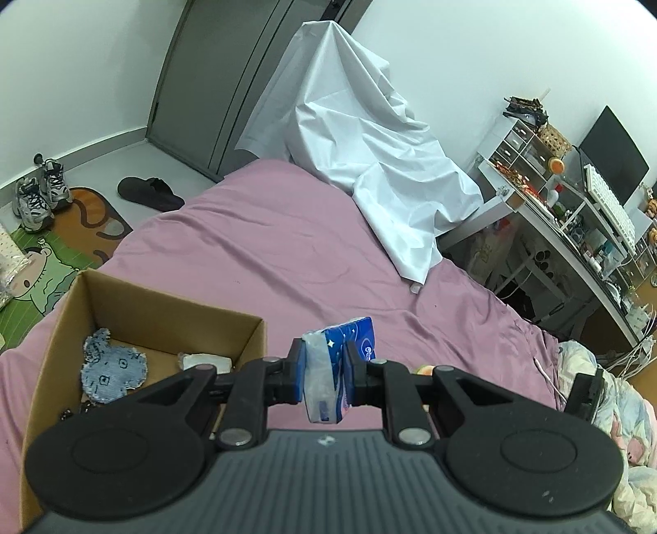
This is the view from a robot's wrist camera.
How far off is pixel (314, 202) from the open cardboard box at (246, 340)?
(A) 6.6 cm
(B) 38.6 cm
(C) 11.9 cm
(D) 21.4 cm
(B)
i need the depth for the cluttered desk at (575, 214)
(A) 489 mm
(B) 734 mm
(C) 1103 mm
(B)
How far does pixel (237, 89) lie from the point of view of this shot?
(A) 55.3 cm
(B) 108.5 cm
(B)
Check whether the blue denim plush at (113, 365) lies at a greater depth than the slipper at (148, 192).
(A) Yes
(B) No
(B)
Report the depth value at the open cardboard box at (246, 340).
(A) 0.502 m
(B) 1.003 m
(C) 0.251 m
(C)
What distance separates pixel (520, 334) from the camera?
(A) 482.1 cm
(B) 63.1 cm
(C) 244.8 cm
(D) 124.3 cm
(B)
